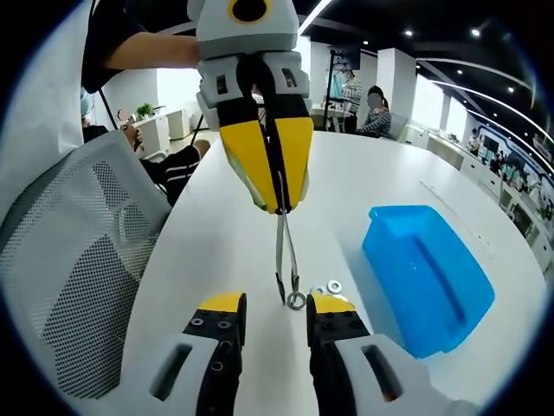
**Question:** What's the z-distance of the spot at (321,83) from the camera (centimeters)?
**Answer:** Around 335.1 cm.

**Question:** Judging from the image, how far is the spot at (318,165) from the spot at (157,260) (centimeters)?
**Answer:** 36.4 cm

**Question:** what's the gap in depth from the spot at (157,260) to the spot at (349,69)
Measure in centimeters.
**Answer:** Approximately 115.2 cm.

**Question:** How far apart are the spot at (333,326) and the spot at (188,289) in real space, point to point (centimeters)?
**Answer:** Just about 14.2 cm.

